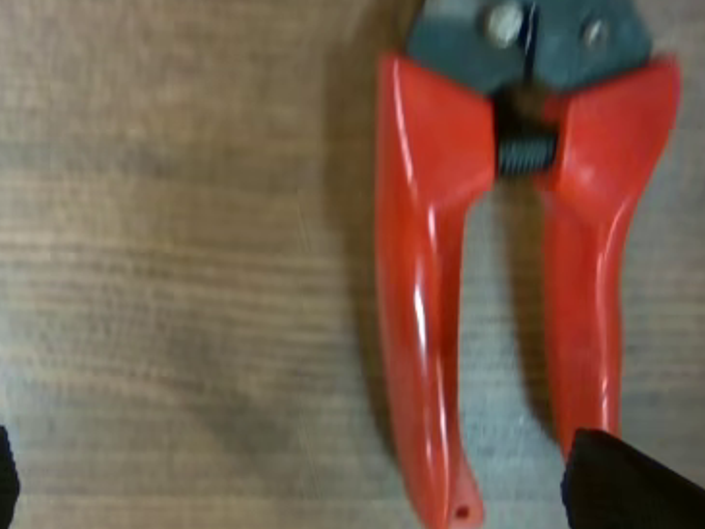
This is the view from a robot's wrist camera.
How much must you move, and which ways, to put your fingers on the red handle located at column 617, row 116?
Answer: 55 millimeters right, 45 millimeters up, 31 millimeters forward.
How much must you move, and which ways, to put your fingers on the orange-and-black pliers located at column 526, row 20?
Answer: 38 millimeters right, 60 millimeters up, 34 millimeters forward.
